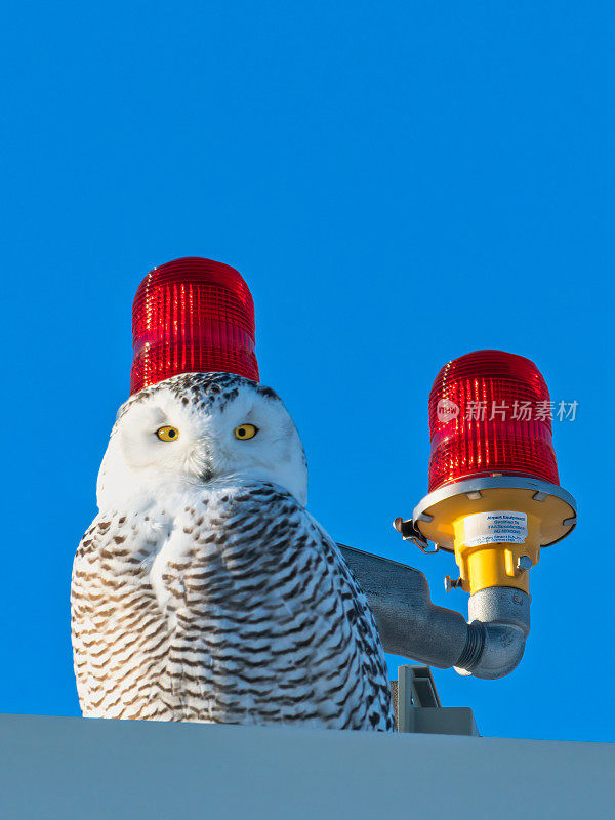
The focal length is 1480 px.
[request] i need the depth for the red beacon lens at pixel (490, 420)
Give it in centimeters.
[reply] 157.7 centimeters.
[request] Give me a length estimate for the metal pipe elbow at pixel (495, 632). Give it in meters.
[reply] 0.100 meters.
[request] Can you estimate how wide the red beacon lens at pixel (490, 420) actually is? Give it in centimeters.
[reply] 12.9 centimeters.
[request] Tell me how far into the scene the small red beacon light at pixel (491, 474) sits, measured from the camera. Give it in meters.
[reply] 1.549 meters.
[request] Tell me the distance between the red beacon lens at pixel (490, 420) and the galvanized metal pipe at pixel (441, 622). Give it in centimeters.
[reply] 22.3 centimeters.
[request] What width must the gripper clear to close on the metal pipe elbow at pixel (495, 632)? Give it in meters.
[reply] 0.062 meters.
